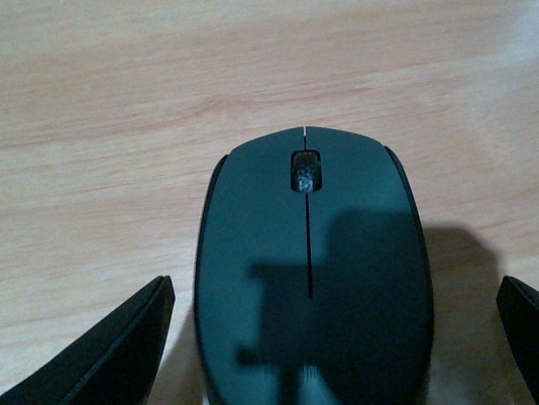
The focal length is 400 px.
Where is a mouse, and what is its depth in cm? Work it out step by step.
Pixel: (314, 302)
Edges: (195, 281), (430, 281)
Apparent size = 430 − 195 = 235 px
Actual size ≈ 5.1 cm
Depth = focal length × actual size ÷ apparent size = 400 × 5.1 ÷ 235 = 8.7 cm
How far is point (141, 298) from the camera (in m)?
0.086
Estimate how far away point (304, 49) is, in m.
0.150
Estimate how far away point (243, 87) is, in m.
0.146
